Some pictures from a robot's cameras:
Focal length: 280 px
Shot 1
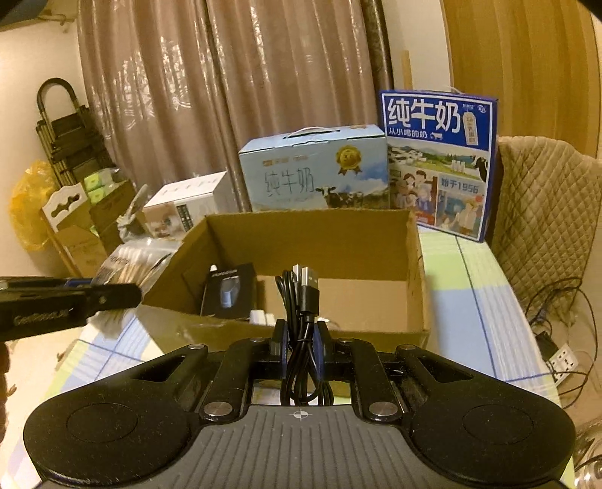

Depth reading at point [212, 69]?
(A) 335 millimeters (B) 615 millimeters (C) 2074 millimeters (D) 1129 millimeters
D
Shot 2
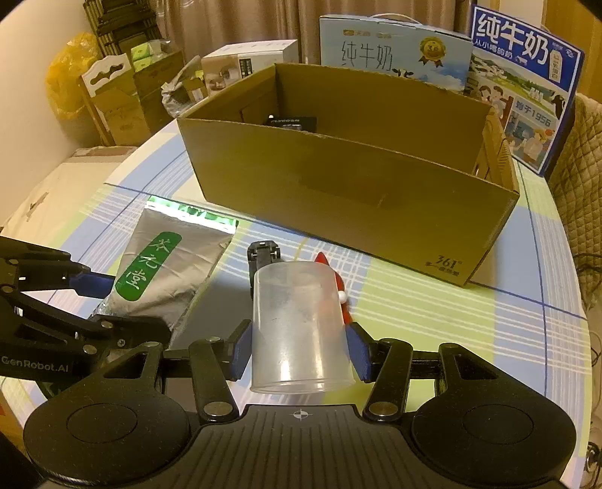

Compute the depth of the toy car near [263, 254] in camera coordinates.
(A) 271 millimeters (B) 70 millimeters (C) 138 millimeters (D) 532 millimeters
A
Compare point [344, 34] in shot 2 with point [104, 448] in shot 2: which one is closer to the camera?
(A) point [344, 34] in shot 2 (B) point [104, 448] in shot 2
B
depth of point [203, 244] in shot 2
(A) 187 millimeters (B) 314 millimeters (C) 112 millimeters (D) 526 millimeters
A
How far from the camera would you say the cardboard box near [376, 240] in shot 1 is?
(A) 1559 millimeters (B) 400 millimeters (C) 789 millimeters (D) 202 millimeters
B
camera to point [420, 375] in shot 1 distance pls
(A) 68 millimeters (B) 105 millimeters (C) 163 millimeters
A
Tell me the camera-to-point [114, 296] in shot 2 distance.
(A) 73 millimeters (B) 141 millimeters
B
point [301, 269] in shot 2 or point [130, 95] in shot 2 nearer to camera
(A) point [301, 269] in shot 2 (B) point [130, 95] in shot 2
A
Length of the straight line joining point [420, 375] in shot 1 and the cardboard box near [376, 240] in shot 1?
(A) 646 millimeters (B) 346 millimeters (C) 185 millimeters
B
